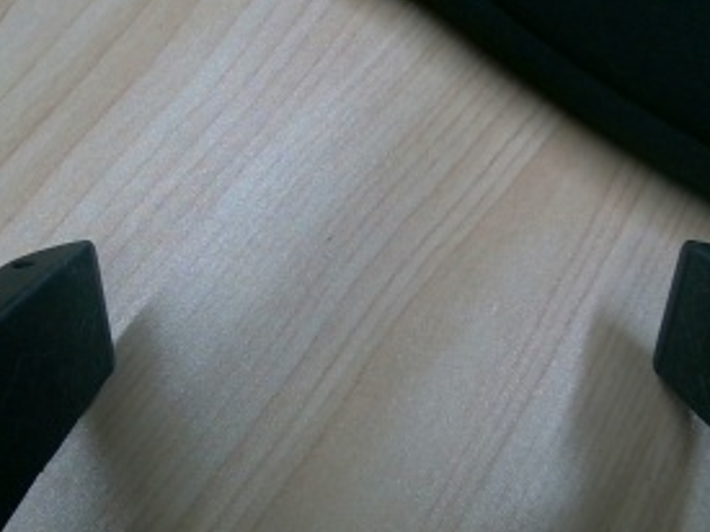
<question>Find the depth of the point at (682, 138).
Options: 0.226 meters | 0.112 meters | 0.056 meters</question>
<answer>0.112 meters</answer>
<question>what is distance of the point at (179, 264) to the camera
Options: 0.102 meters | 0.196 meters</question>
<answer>0.102 meters</answer>
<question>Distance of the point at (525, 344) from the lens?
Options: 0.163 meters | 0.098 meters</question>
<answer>0.098 meters</answer>
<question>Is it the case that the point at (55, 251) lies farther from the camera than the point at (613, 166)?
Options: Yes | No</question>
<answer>No</answer>
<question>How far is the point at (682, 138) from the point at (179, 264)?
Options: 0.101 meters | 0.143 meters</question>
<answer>0.101 meters</answer>
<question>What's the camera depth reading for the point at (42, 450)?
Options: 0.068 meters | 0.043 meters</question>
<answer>0.068 meters</answer>
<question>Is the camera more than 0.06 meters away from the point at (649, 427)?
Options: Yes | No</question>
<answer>Yes</answer>
